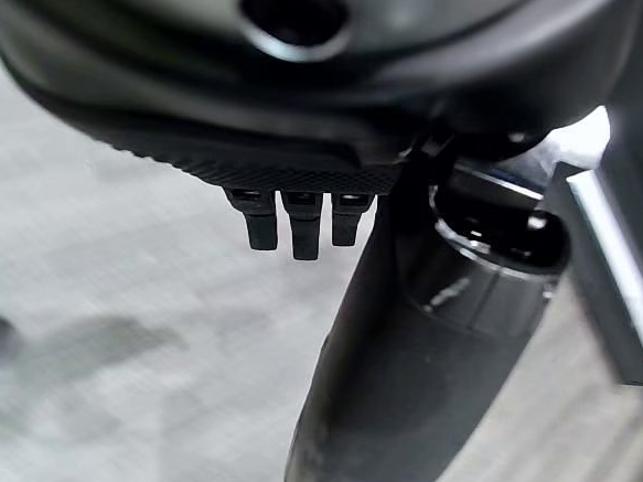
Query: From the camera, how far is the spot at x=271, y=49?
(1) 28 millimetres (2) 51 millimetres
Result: 2
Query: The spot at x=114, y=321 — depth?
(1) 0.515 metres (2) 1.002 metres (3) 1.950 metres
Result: 1
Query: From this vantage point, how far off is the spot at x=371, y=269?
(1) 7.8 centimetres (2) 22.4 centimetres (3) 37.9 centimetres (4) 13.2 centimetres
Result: 1
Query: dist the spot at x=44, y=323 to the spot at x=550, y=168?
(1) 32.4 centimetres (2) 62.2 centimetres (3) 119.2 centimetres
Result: 2
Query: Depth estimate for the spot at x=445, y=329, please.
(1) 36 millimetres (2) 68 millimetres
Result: 2
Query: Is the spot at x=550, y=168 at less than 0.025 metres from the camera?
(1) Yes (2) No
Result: 2
